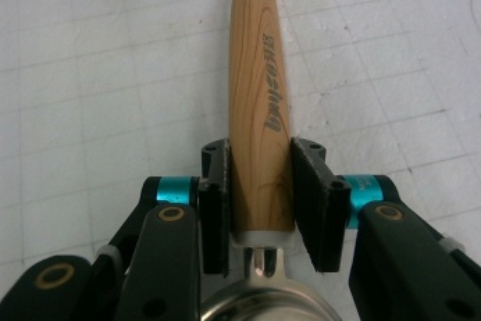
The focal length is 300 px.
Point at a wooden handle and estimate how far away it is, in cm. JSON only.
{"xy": [259, 107], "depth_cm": 8.9}
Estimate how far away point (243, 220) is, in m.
0.081
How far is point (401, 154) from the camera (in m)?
0.116
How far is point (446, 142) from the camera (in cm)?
11.7
